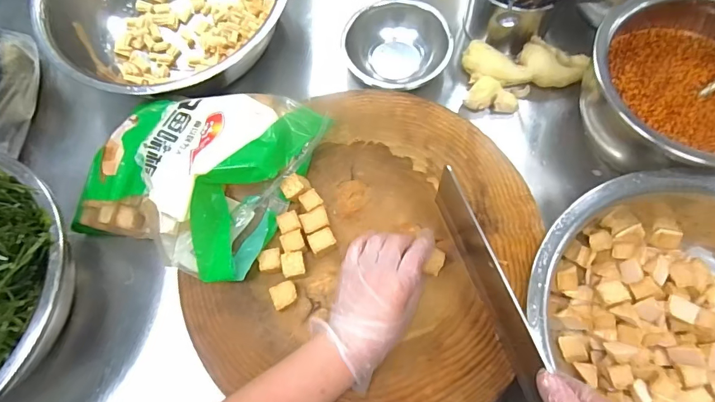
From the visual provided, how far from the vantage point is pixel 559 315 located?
1.695 feet

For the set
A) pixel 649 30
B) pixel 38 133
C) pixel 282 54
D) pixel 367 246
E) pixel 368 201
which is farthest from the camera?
pixel 282 54

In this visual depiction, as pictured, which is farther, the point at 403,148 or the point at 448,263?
the point at 403,148

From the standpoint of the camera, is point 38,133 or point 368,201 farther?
point 38,133

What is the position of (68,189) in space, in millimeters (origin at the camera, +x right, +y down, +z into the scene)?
(-464, -18, 675)

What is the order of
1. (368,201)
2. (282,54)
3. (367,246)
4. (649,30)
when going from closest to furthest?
(367,246) < (368,201) < (649,30) < (282,54)

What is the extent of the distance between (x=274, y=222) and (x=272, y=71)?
0.41 metres

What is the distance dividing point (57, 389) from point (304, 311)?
0.39 m

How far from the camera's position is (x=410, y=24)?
63.2cm

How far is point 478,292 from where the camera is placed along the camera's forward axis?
454 mm

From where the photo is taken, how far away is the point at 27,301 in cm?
46.1

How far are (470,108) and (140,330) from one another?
1.813 feet

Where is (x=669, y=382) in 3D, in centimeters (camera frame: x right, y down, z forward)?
(34.2, 19.9, 46.1)

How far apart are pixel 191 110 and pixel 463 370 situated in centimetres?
41.6

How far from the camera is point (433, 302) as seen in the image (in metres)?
0.45

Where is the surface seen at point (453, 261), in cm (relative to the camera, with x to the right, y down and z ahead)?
(10.7, 6.7, 46.8)

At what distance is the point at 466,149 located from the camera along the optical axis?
0.52 m

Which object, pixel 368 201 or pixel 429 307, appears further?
pixel 368 201

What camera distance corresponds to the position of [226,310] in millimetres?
465

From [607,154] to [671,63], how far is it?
0.15 meters

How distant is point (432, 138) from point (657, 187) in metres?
0.25

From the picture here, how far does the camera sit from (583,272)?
0.53 meters

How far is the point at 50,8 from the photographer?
0.60m
